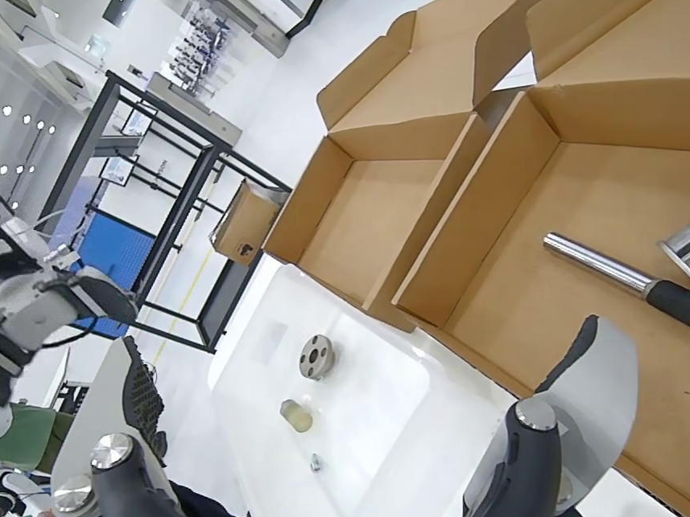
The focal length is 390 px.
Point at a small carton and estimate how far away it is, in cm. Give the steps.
Pixel: (248, 222)
Opposite edges: (227, 258), (266, 186)
Size in pixels = √((266 − 227)² + (258 − 186)²) = 82 px
Actual size ≈ 31.3 cm
Distance = focal length × actual size ÷ size in pixels = 390 × 31.3 ÷ 82 = 148.9 cm
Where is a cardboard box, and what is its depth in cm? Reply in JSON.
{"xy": [380, 209], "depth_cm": 52.2}
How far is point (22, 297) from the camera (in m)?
0.33
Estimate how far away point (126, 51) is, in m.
4.44
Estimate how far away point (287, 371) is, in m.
0.52
